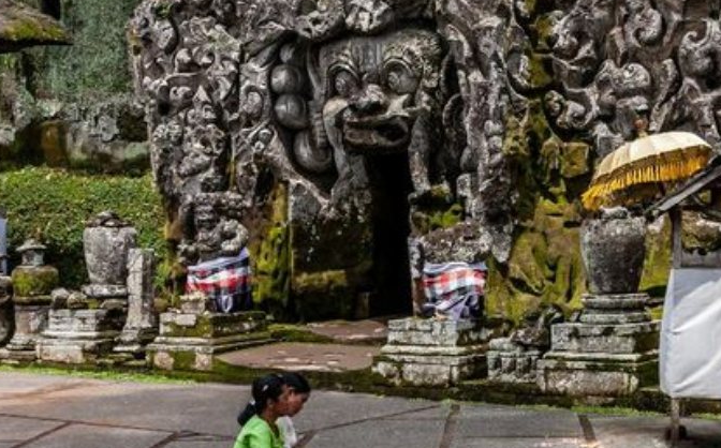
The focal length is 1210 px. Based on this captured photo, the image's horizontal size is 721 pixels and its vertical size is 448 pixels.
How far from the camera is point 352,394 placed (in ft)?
38.7

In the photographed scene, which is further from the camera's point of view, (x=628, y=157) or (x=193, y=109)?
(x=193, y=109)

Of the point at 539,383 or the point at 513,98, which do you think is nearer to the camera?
the point at 539,383

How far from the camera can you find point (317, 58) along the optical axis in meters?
17.0

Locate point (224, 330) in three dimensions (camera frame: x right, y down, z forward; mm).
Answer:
(-1555, 1225, 14017)

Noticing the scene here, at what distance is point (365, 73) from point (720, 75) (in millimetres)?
4892

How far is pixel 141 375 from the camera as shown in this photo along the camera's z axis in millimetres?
13561

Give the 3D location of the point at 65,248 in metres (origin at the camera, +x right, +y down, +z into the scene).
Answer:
(-5.35, 0.44, 22.35)

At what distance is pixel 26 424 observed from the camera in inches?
411

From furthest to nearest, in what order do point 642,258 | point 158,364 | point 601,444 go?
point 158,364 → point 642,258 → point 601,444

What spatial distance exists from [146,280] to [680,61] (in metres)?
6.75

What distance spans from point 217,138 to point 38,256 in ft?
10.5

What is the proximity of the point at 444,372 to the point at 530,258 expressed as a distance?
3777 millimetres

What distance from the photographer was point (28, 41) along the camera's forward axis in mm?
19120

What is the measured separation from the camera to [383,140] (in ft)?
53.3

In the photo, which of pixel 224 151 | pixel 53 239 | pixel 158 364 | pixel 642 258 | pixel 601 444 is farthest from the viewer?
pixel 53 239

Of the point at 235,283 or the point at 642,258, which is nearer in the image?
the point at 642,258

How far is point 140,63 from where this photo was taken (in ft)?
61.5

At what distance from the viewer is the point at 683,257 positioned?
26.8ft

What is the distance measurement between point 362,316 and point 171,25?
521cm

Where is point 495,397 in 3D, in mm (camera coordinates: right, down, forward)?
(1225, 1577, 11015)

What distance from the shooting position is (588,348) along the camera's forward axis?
10475mm

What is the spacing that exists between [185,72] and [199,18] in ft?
2.67
